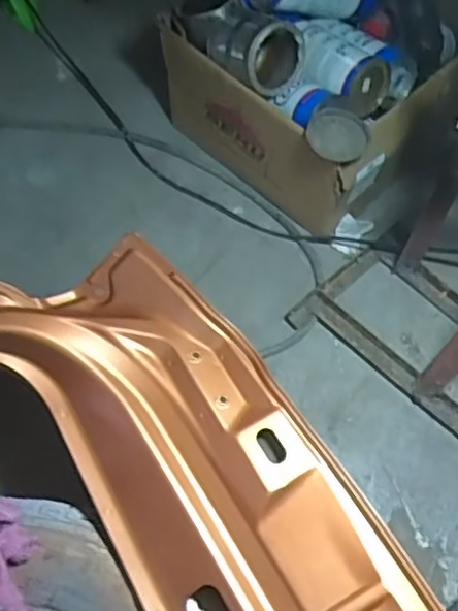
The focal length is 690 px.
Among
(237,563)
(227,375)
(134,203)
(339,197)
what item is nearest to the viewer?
(237,563)

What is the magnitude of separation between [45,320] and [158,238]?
1.447ft

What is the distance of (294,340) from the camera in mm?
1030

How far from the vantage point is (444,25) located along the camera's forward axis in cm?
107.2

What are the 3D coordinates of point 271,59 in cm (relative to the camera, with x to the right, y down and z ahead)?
(6.1, -35.2, 99.8)

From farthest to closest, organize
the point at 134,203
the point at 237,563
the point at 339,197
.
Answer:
the point at 134,203
the point at 339,197
the point at 237,563

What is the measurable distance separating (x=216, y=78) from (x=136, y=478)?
605 millimetres

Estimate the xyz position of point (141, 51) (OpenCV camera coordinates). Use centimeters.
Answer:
(-16.3, -47.4, 129.8)

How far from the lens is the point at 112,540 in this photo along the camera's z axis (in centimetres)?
68.3

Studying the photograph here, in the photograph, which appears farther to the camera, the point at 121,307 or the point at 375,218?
the point at 375,218

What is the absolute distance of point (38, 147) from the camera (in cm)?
119.9

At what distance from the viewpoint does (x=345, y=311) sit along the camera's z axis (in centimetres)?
102.7

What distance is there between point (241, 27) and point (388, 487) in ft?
2.193

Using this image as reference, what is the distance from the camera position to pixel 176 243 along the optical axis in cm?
111.9

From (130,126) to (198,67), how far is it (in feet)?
0.725

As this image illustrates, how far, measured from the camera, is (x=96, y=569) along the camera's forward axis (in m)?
0.677

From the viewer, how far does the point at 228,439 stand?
2.199ft

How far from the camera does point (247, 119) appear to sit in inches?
40.16

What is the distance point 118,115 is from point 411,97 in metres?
0.505

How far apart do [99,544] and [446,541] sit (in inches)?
18.51

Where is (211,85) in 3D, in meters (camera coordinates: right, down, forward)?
(-0.026, -0.327, 1.033)

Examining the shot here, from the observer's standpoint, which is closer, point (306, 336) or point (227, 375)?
point (227, 375)

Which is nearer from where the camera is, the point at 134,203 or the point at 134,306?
the point at 134,306
